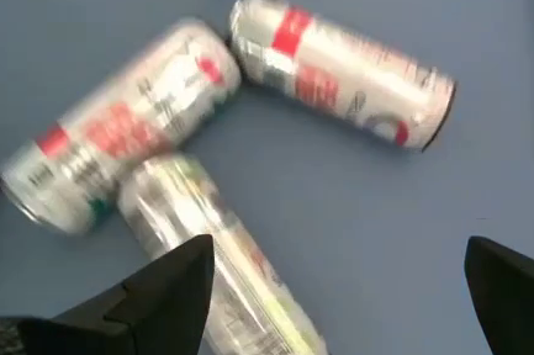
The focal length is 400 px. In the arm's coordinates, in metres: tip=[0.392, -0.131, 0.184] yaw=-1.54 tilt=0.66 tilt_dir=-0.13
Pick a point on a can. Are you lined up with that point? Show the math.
Can: pixel (137, 117)
Where the gripper would land if lowered straight down: (293, 283)
Gap right in the picture ≈ -0.098 m
Gap up in the picture ≈ 0.091 m
Picture right, in the arm's axes = (cos(yaw), sin(yaw)) = (cos(-1.54), sin(-1.54)) = (0.031, -1.000)
Picture up, in the arm's axes = (-sin(yaw), cos(yaw)) = (1.000, 0.031)
Move = gap right × picture right + gap up × picture up = -0.098 × (0.031, -1.000) + 0.091 × (1.000, 0.031) = (0.088, 0.101) m
Target = tip + move = (0.392, -0.131) + (0.088, 0.101) = (0.480, -0.030) m
Distance to move = √(0.088² + 0.101²) = 0.134 m
Lined up (within 0.02 m)? 0.134 ≥ 0.02, so no
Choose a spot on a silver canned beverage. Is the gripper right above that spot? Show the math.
Silver canned beverage: pixel (301, 56)
Where the gripper would land if lowered straight down: (293, 283)
Gap right in the picture ≈ -0.002 m
Gap up in the picture ≈ 0.139 m
Picture right, in the arm's axes = (cos(yaw), sin(yaw)) = (cos(-1.54), sin(-1.54)) = (0.031, -1.000)
Picture up, in the arm's axes = (-sin(yaw), cos(yaw)) = (1.000, 0.031)
Move = gap right × picture right + gap up × picture up = -0.002 × (0.031, -1.000) + 0.139 × (1.000, 0.031) = (0.139, 0.006) m
Target = tip + move = (0.392, -0.131) + (0.139, 0.006) = (0.531, -0.125) m
Distance to move = √(0.139² + 0.006²) = 0.139 m
Lined up (within 0.02 m)? 0.139 ≥ 0.02, so no
